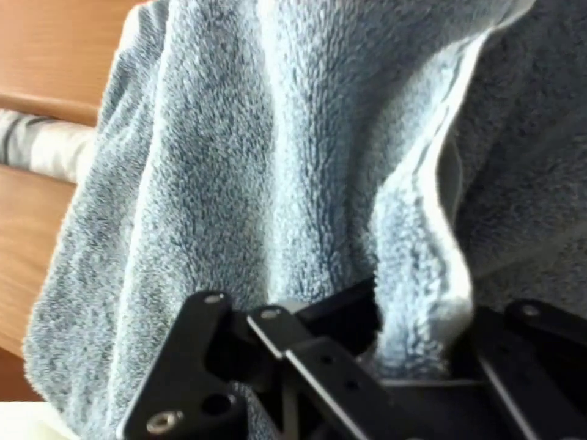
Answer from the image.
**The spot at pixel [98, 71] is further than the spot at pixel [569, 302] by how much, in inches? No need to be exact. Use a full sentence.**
With the spot at pixel [569, 302] set to zero depth, the spot at pixel [98, 71] sits at 10 in.

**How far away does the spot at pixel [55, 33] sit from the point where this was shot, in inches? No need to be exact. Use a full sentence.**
The spot at pixel [55, 33] appears at a camera distance of 17 in.

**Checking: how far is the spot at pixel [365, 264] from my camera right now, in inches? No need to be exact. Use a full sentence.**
Seen from the camera, the spot at pixel [365, 264] lies at a depth of 6 in.

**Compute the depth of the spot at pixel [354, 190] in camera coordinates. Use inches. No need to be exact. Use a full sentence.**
From the lens, the spot at pixel [354, 190] is about 6 in away.

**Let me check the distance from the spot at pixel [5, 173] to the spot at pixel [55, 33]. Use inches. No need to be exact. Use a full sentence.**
The actual distance between the spot at pixel [5, 173] and the spot at pixel [55, 33] is close to 6 in.

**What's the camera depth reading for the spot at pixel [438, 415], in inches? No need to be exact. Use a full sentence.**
Seen from the camera, the spot at pixel [438, 415] lies at a depth of 3 in.

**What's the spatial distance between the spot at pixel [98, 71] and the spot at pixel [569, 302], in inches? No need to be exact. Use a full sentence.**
The spot at pixel [569, 302] lies at a distance from the spot at pixel [98, 71] of about 15 in.

